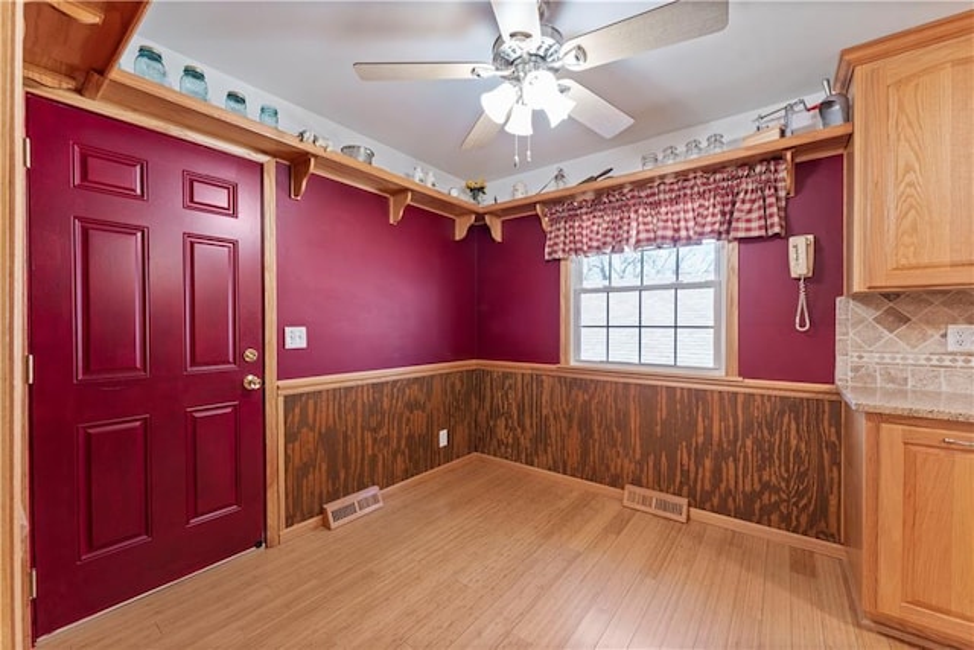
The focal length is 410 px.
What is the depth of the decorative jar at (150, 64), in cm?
170.9
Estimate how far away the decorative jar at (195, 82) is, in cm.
182.1
